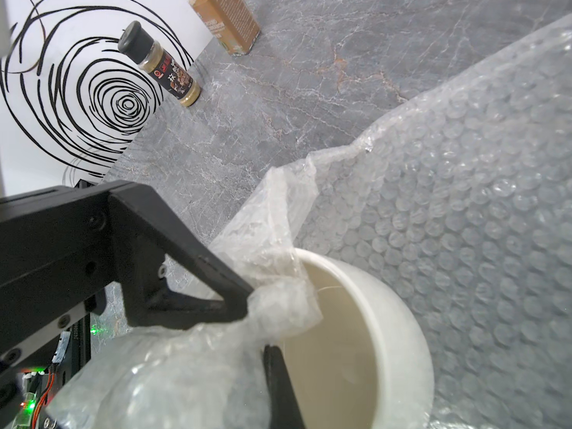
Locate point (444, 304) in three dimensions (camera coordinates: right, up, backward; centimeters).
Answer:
(8.6, -4.6, -15.3)

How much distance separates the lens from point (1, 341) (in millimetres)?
70

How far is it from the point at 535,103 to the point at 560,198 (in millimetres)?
57

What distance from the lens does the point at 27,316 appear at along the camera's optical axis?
0.076 m

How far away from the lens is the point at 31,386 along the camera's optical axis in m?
0.295

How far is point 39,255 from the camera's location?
77mm

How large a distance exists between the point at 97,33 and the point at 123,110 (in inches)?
4.65

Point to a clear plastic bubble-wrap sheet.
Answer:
(497, 184)

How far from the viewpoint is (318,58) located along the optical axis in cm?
27.0

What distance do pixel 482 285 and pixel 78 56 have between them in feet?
1.896

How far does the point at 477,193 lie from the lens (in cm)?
16.4

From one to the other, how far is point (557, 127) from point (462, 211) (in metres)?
0.062

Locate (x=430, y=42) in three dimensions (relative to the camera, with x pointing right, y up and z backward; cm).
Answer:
(11.1, 12.5, -21.4)

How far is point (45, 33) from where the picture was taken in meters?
0.356

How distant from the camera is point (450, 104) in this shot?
18.8 cm

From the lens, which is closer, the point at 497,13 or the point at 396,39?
the point at 497,13

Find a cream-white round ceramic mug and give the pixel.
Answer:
[398, 304]

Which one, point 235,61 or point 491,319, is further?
point 235,61

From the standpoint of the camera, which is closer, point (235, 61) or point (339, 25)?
point (339, 25)

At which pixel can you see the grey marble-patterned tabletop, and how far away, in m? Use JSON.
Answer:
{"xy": [297, 71], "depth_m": 0.280}
